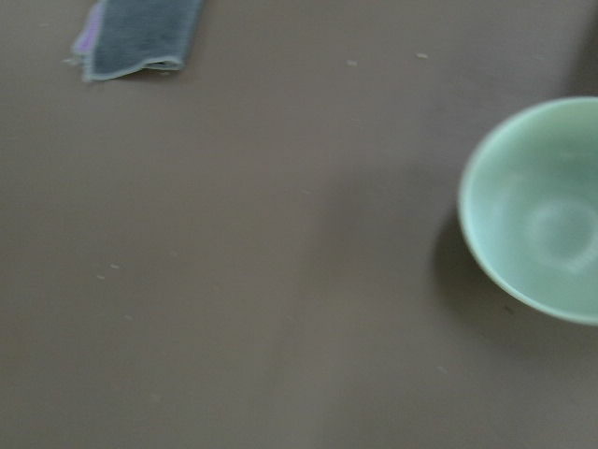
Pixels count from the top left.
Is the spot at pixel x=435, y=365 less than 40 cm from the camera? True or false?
true

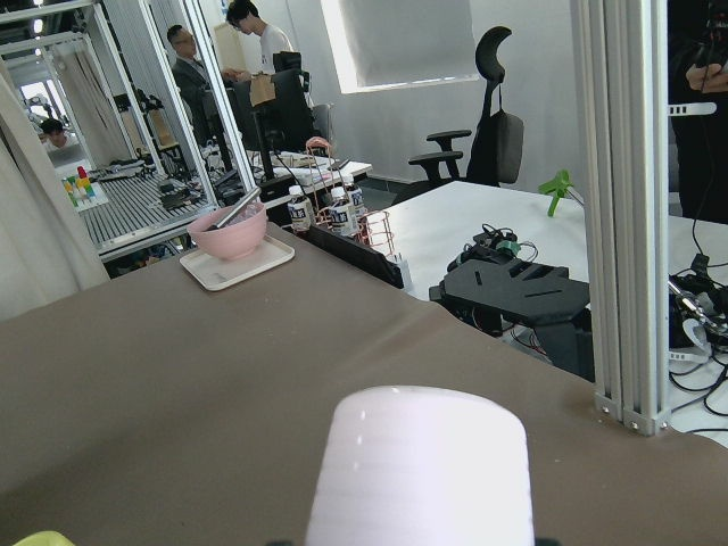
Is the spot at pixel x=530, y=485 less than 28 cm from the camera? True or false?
false

